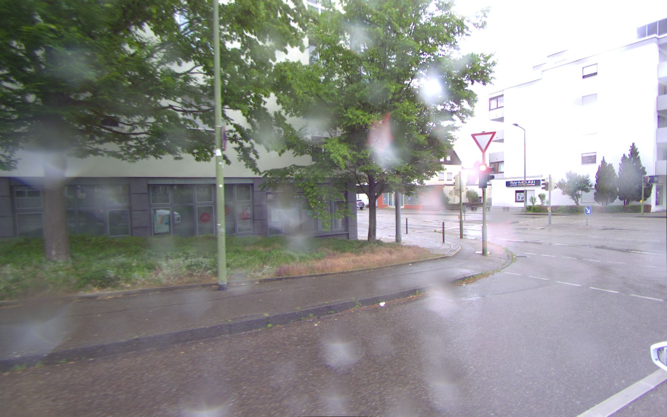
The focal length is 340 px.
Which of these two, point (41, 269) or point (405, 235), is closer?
point (41, 269)

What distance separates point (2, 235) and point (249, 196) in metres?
6.66

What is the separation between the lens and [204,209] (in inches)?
468

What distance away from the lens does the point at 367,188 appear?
1129 centimetres

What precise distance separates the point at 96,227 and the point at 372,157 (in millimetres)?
8434

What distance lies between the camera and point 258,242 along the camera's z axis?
10.4 m

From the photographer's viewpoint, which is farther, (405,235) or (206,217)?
(405,235)

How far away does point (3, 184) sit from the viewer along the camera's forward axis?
29.1 feet

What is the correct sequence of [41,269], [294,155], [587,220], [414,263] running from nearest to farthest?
[41,269], [414,263], [294,155], [587,220]

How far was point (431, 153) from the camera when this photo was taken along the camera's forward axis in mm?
10855

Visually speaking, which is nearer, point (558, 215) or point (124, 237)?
point (124, 237)

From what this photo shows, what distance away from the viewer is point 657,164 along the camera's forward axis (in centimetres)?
3035

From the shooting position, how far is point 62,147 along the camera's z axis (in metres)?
5.99

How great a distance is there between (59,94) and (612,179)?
125 feet

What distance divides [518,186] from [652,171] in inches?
460

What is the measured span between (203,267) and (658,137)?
130 ft

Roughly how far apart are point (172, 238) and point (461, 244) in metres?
11.1

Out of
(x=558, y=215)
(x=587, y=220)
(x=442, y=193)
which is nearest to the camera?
(x=587, y=220)

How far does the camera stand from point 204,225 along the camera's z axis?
11.9 meters

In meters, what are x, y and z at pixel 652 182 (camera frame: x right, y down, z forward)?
(29.34, -2.53, 31.73)

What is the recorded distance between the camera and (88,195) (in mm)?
10091

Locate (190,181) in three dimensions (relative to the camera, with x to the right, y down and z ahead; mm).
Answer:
(-4811, -952, 11342)

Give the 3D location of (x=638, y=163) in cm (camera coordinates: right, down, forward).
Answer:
(2607, -391, 2946)
